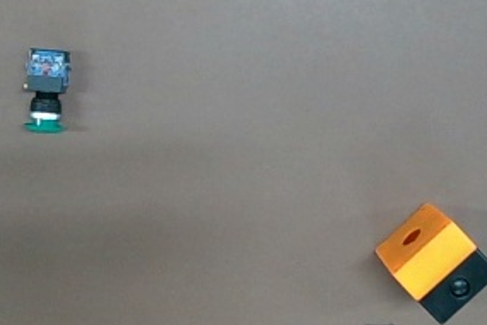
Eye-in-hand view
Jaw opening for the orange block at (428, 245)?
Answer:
Roughly 7.1 cm
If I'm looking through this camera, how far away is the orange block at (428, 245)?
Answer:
Roughly 58.2 cm
